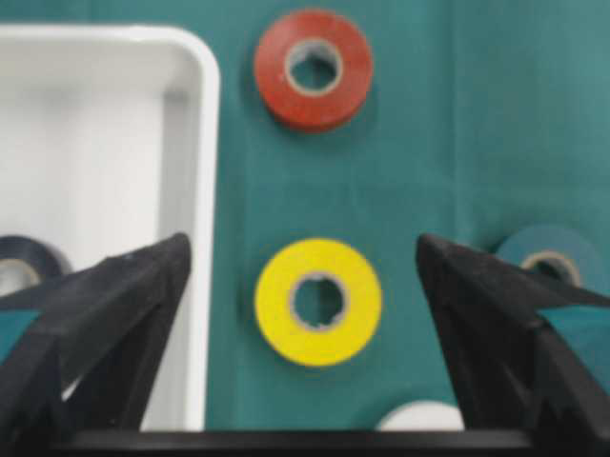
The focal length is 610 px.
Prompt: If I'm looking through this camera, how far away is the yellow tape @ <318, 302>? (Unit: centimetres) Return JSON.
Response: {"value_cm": 38.3}

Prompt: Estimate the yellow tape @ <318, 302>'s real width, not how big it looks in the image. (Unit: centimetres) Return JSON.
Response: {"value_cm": 7.6}

